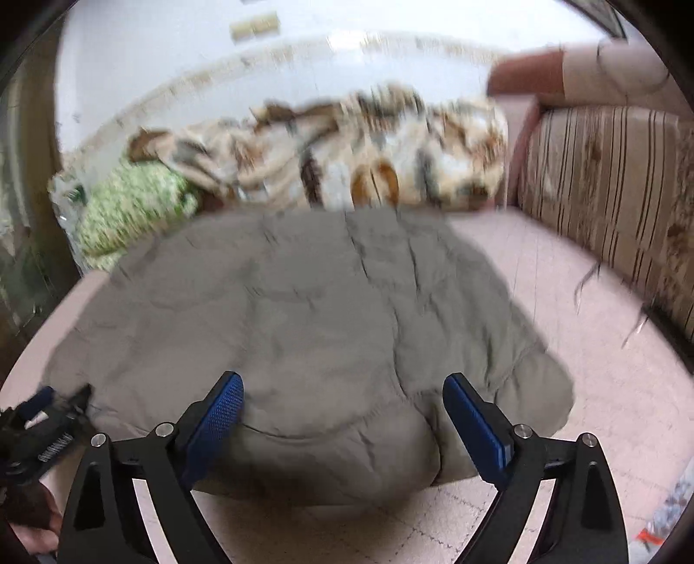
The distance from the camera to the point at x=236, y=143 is 57.4 centimeters.
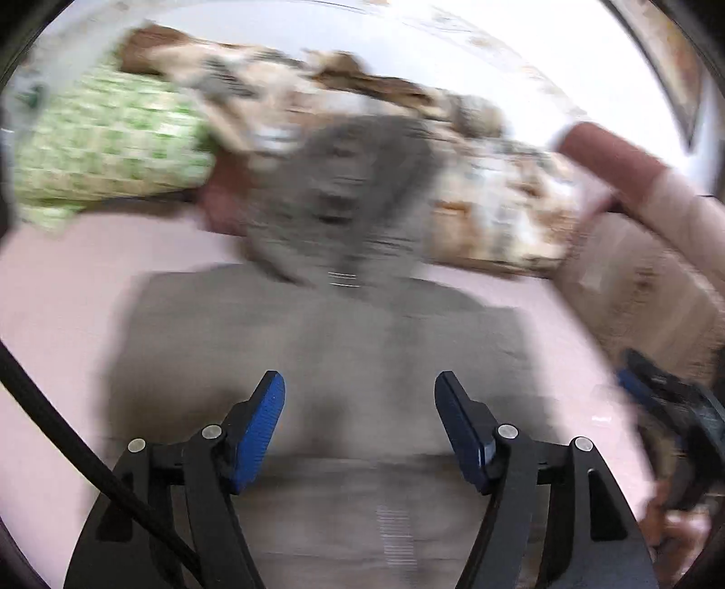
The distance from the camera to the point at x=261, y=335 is 27.2 centimeters.
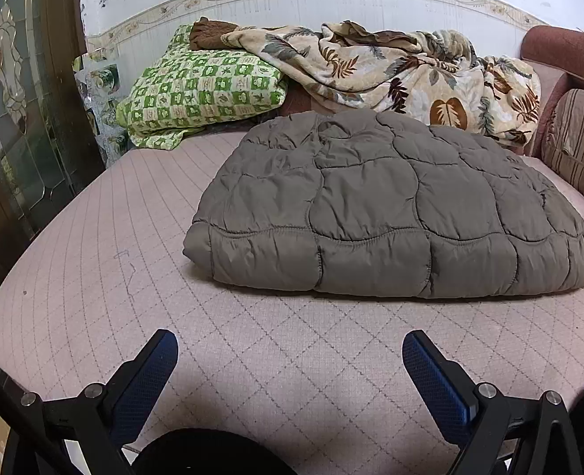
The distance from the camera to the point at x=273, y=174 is 30.5 centimeters.
